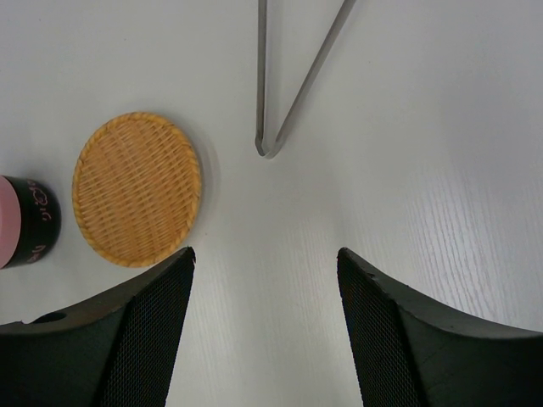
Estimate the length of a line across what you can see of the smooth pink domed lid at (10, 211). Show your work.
Real span ≈ 8.7 cm
Edges: (10, 184), (10, 259)
Span in pixels = 259 − 184 = 75 px
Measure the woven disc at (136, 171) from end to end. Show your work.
Real span ≈ 17.5 cm
Edges: (136, 113), (136, 266)
Span in pixels = 266 − 113 = 153 px
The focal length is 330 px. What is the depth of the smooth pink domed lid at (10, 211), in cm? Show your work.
Depth = focal length × real span / span in pixels = 330 × 8.7 / 75 = 38.3 cm
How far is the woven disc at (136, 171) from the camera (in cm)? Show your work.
Depth = focal length × real span / span in pixels = 330 × 17.5 / 153 = 37.7 cm
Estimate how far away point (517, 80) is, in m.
0.285
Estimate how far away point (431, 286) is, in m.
0.300
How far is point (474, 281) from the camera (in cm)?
29.0
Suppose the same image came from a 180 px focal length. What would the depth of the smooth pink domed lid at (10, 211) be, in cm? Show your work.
Depth = focal length × real span / span in pixels = 180 × 8.7 / 75 = 20.9 cm
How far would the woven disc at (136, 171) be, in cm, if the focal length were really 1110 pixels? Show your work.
Depth = focal length × real span / span in pixels = 1110 × 17.5 / 153 = 127.0 cm
